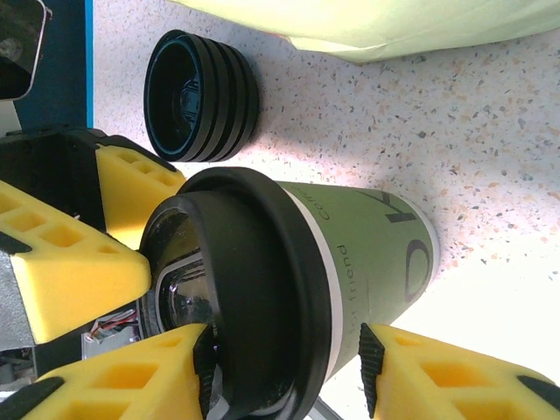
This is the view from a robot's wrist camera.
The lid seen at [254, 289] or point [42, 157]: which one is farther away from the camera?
point [42, 157]
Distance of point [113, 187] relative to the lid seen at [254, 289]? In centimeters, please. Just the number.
12
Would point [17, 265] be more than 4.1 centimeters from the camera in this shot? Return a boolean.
true
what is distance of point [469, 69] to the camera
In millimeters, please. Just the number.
153
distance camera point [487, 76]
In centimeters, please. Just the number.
15
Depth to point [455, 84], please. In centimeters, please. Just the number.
16
